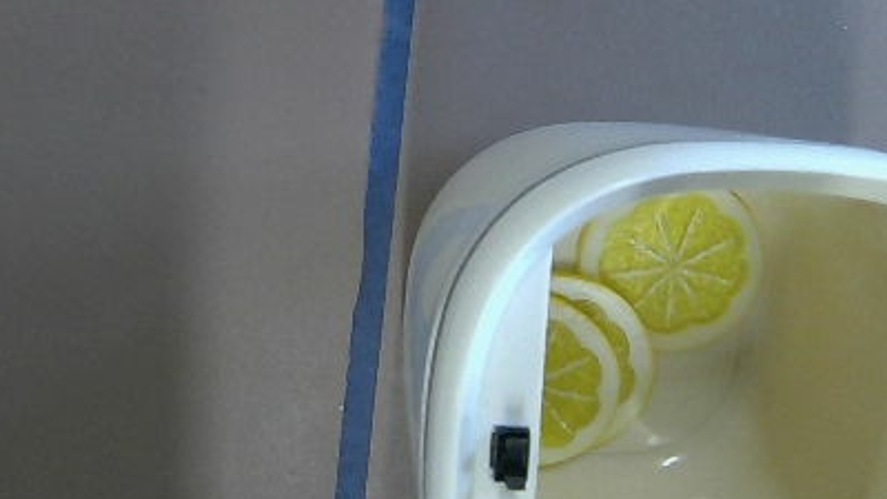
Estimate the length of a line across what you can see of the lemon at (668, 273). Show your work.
True span ≈ 4.9 cm
Endpoints: (615, 291), (758, 243)
Span in pixels = sqrt((758 - 615)^2 + (291 - 243)^2) = 151 px
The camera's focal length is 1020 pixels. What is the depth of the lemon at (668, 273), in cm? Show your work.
Distance from the camera = focal length * true span / span in pixels = 1020 * 4.9 / 151 = 33.1 cm
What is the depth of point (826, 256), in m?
0.302
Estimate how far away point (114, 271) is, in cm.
34.7
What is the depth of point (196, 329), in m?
0.347
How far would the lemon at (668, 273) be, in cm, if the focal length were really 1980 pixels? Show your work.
Distance from the camera = focal length * true span / span in pixels = 1980 * 4.9 / 151 = 64.3 cm
